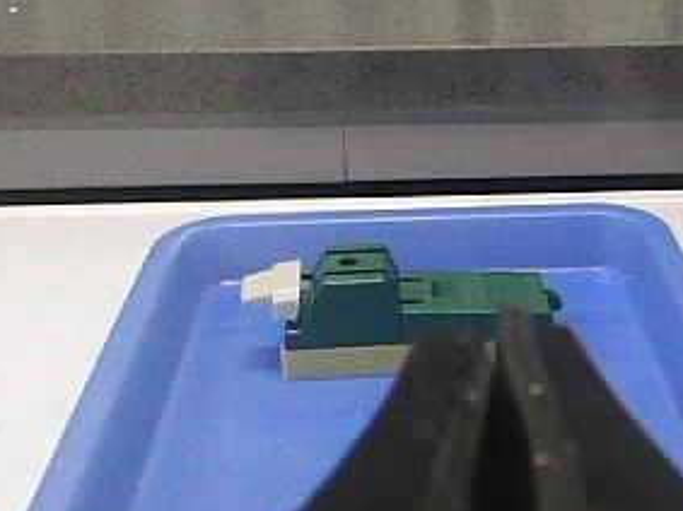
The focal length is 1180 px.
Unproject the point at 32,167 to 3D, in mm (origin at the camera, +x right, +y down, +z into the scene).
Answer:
(-185, -55, 748)

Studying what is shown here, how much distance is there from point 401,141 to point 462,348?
2.043 ft

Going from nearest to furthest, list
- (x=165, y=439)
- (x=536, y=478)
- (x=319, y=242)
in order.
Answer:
(x=536, y=478), (x=165, y=439), (x=319, y=242)

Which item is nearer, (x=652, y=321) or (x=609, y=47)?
(x=652, y=321)

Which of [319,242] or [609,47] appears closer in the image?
[319,242]

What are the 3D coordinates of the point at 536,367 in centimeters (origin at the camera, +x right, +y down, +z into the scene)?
(1.7, 1.0, 10.4)

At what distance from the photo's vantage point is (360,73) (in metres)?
0.705

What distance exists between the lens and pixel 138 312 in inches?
21.62

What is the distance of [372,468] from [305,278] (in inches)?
18.17

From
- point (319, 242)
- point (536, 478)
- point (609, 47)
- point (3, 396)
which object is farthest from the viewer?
point (609, 47)

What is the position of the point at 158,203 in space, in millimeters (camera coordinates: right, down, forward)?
(-110, -32, 740)

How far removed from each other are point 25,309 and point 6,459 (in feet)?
0.434

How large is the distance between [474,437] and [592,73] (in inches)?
24.64

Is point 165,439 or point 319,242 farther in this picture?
point 319,242

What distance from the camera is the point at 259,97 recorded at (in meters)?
0.717

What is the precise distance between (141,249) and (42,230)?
70 millimetres

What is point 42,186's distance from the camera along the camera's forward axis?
2.474ft

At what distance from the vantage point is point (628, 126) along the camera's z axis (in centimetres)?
71.2

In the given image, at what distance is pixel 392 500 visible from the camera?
84 mm

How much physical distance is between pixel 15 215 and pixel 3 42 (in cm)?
10.5

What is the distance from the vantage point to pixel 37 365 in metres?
0.574

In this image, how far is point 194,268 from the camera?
24.27 inches

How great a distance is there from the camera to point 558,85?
0.700 m
